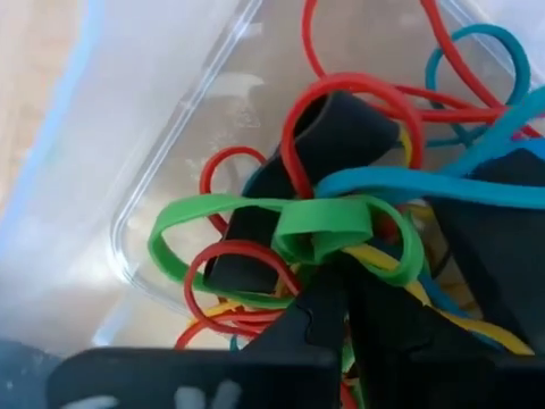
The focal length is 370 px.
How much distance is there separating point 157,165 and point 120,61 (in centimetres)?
2.7

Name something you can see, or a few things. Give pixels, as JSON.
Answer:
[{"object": "bin", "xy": [148, 216]}, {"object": "rubber bands", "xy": [318, 222]}]

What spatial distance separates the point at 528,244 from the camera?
0.075 m

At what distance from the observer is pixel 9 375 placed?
0.459ft

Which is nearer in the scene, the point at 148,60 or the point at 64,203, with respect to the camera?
the point at 148,60

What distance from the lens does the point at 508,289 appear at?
7.5 centimetres

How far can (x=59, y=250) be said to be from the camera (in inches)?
4.68

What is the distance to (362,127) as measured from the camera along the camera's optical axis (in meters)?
0.081

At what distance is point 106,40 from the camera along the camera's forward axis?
88mm

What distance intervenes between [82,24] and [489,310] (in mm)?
114

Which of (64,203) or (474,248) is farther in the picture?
(64,203)

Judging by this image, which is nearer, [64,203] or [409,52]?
[409,52]

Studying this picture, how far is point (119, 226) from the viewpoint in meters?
0.112

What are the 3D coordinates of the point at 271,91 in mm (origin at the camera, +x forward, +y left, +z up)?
(89, 0, 27)

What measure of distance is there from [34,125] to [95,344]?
81 millimetres

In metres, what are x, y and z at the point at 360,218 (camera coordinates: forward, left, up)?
(0.080, -0.019, -0.003)

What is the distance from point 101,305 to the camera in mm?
128

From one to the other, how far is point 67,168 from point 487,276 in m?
0.110
